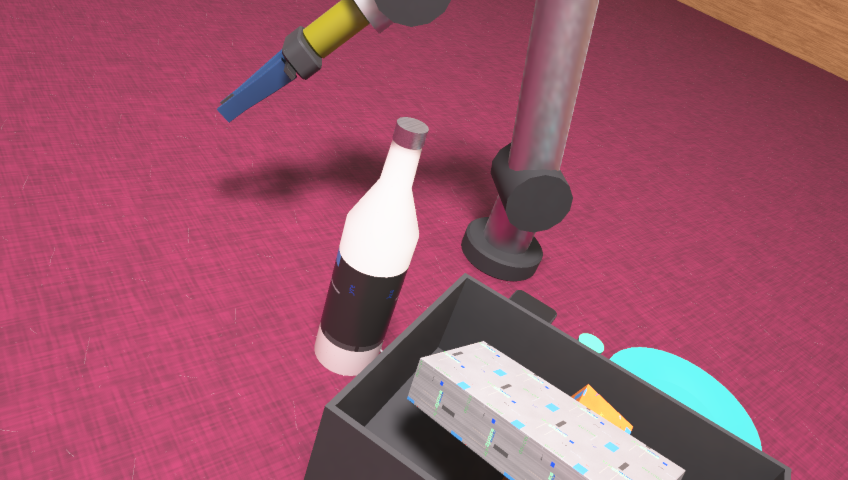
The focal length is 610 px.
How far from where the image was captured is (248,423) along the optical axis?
608 millimetres

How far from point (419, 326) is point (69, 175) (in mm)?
558

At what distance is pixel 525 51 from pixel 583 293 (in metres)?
1.220

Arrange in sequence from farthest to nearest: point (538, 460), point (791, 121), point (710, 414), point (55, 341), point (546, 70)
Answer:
point (791, 121)
point (710, 414)
point (546, 70)
point (55, 341)
point (538, 460)

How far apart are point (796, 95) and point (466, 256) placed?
7.581 feet

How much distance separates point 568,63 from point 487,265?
1.029 ft

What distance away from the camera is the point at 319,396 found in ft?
2.160

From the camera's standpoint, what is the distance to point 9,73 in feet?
3.287

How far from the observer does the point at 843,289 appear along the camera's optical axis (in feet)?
4.005

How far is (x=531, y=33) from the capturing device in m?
0.760

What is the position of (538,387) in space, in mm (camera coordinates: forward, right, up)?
(589, 111, -143)

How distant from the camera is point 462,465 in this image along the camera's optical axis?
0.635 metres

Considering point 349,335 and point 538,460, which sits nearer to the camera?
point 538,460

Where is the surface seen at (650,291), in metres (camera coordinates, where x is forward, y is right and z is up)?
(1.014, 0.377, -0.086)

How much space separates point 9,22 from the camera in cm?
114.3

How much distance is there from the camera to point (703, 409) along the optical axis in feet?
2.653

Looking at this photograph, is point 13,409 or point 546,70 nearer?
point 13,409
